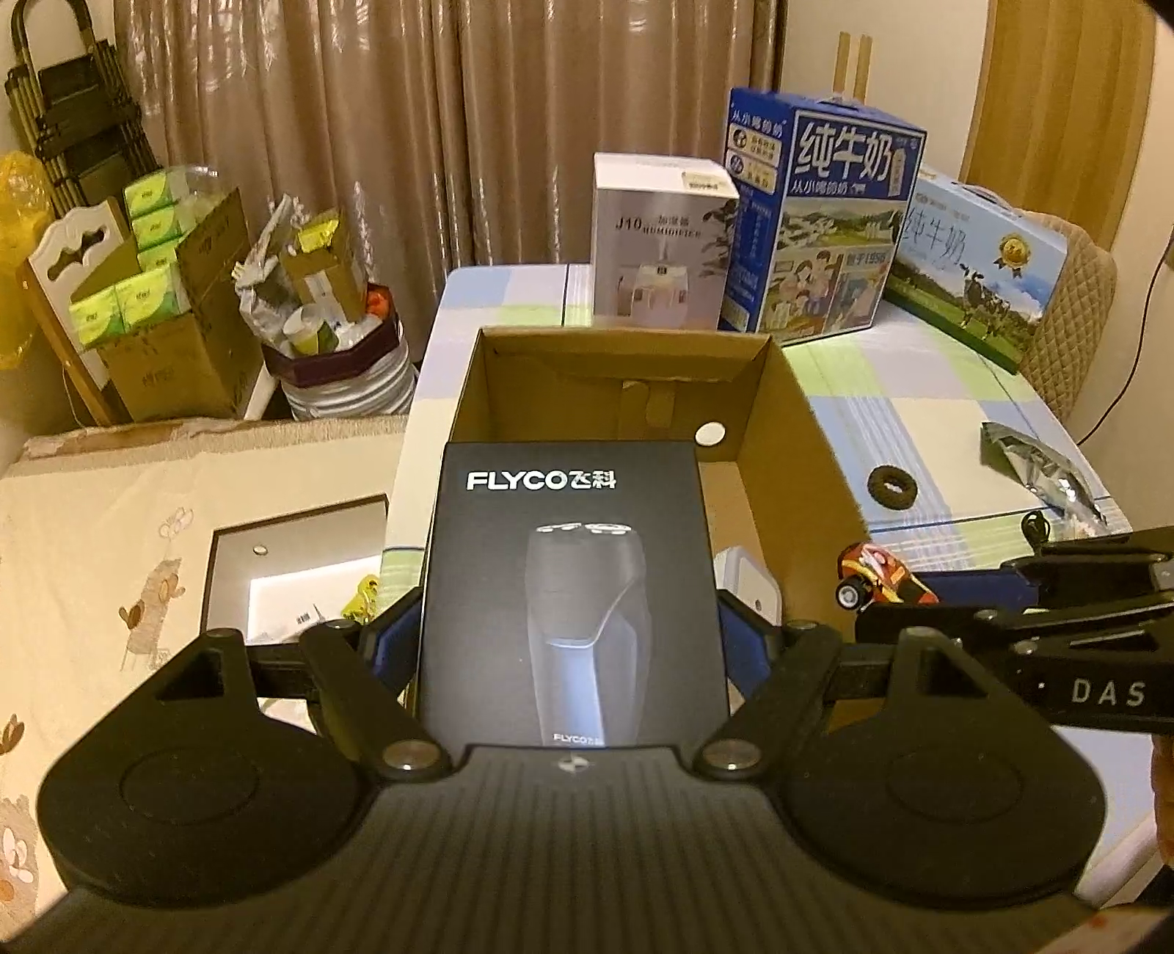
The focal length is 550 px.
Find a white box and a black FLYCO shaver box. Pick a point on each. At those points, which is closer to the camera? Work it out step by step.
White box: pixel (662, 220), depth ≈ 46.8 cm
Black FLYCO shaver box: pixel (572, 604), depth ≈ 13.6 cm
Compare the depths: 13.6 < 46.8
Closer: black FLYCO shaver box
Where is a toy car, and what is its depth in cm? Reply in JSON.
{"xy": [870, 571], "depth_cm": 16.6}
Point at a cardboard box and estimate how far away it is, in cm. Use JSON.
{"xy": [825, 177], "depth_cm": 44.0}
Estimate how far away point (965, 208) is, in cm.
52.6
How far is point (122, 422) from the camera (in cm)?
89.9
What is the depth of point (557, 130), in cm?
127.2
